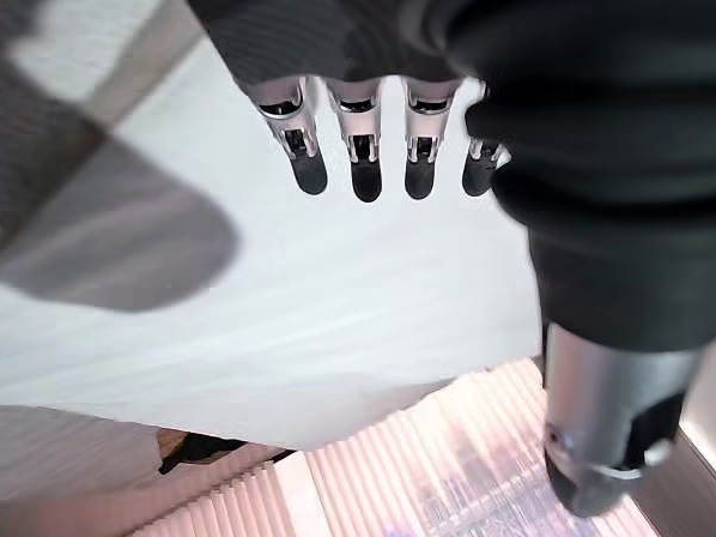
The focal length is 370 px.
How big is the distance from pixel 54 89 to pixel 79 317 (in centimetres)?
19.9

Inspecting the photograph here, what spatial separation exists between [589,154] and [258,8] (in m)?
0.061

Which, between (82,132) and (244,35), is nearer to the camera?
(244,35)

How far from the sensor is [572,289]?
66 millimetres

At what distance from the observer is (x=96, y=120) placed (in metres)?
0.249

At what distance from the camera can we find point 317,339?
49.5cm

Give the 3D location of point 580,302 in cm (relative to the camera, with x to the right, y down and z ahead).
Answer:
(4.0, 0.6, 6.6)

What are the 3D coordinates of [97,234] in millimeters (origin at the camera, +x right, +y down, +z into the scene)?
(-199, -26, 298)

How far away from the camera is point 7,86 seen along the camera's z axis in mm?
229

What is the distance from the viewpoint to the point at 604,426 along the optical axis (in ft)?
0.247

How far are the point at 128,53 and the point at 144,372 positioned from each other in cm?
33.5

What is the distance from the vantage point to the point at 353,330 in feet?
1.647

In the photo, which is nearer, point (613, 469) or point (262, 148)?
point (613, 469)

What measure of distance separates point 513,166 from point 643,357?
0.041 metres

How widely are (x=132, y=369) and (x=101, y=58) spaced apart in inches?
12.59

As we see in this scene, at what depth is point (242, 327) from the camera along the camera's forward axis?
1.400 ft

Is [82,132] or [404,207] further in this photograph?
[404,207]

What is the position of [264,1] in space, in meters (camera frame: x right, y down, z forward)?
(-0.016, -0.046, 0.068)

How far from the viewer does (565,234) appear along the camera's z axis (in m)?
0.061

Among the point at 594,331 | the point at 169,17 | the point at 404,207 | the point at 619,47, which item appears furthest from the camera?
the point at 404,207

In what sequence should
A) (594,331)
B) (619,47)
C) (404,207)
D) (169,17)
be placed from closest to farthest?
(619,47)
(594,331)
(169,17)
(404,207)

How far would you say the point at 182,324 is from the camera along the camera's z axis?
394 millimetres

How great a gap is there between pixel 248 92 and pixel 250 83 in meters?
0.012
